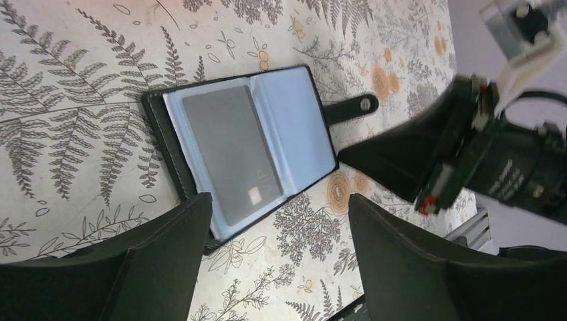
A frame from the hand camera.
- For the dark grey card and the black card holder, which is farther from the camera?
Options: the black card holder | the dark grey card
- the black card holder
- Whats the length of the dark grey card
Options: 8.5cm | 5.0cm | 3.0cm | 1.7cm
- 8.5cm
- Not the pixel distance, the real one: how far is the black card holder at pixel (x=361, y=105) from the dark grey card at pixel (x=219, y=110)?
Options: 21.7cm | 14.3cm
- 14.3cm
